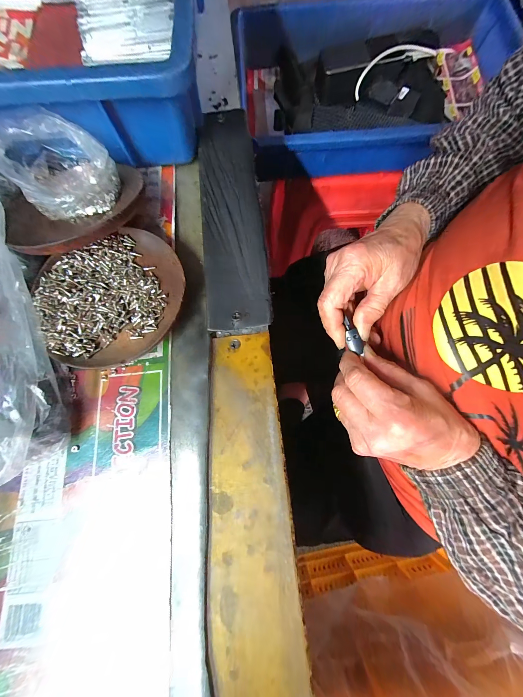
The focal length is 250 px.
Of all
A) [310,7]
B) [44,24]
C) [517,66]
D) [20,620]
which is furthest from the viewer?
[310,7]

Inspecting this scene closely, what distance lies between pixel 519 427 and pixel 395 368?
0.255 ft

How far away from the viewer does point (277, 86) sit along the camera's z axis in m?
0.412

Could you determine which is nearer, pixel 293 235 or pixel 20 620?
pixel 20 620

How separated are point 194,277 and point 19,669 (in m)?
0.272

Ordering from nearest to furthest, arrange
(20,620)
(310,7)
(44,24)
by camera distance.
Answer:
(20,620) < (44,24) < (310,7)

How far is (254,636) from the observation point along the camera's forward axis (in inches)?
5.93

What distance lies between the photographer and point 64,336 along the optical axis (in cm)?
18.0

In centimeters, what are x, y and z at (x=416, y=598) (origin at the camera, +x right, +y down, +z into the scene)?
(28.9, 46.5, 46.7)

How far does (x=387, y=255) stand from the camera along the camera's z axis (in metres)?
0.199

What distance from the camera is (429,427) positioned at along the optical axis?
0.547ft

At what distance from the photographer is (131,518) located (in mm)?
167

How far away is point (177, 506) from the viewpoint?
169 millimetres

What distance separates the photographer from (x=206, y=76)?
0.275 metres

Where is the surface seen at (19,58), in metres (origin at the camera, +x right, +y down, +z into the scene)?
(-0.266, -0.319, 0.276)

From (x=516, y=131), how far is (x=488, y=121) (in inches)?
1.00

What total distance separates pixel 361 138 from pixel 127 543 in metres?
0.492

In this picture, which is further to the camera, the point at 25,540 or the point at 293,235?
the point at 293,235

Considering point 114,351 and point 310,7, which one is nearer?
point 114,351

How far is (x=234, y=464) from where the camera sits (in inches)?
6.87

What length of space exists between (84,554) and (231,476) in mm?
106

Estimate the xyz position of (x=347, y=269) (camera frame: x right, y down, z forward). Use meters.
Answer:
(0.067, -0.062, 0.197)

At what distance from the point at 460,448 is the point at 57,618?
0.917ft
